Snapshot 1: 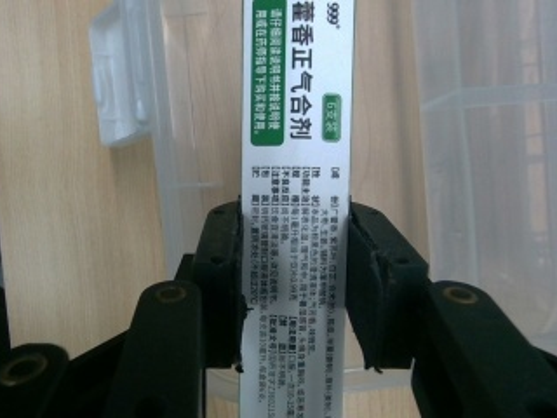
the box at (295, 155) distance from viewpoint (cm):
9.6
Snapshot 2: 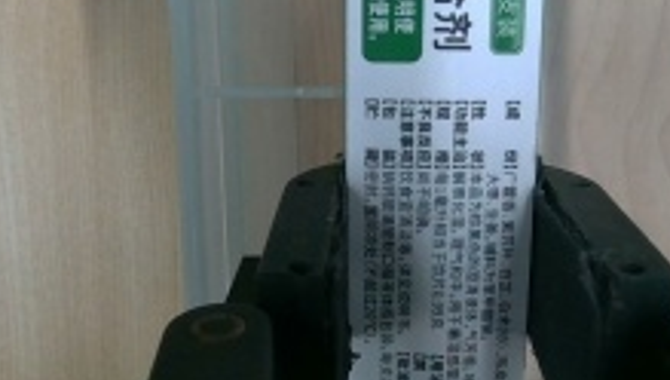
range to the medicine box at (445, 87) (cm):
9.1
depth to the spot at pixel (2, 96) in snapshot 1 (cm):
24.6
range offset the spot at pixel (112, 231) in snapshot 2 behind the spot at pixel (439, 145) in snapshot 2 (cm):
11.0
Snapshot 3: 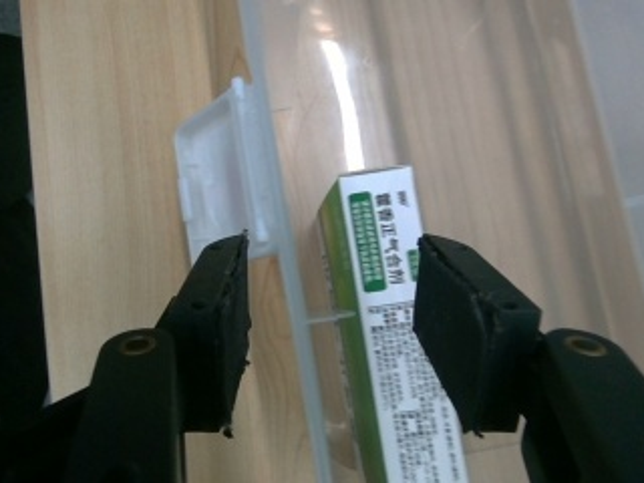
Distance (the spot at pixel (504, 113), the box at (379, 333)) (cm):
18.7
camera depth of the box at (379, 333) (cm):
15.4
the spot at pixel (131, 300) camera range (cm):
23.9
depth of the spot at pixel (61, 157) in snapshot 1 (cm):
25.2
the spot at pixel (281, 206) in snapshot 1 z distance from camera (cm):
9.7
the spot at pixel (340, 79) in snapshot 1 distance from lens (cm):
9.5
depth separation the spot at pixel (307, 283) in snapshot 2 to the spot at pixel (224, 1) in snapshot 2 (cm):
11.6
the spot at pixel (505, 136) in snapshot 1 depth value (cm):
28.1
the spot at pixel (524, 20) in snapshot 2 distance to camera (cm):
8.8
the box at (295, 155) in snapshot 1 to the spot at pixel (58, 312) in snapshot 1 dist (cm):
24.2
